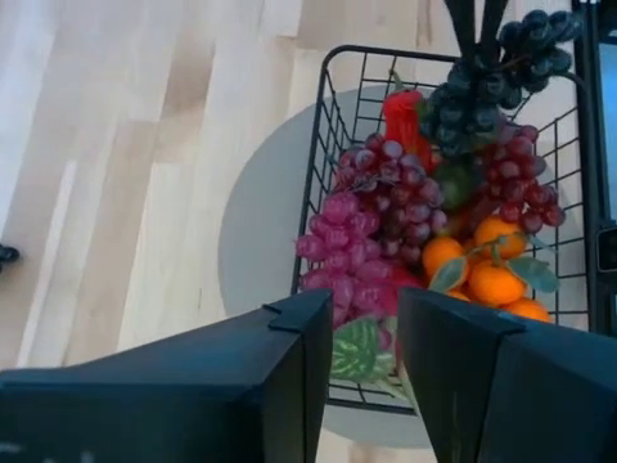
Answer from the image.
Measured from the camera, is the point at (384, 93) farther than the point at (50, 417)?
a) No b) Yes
b) Yes
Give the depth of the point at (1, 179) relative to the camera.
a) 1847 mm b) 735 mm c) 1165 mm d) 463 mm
d) 463 mm
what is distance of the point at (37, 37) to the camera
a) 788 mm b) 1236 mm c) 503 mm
c) 503 mm
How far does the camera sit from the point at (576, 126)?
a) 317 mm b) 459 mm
b) 459 mm
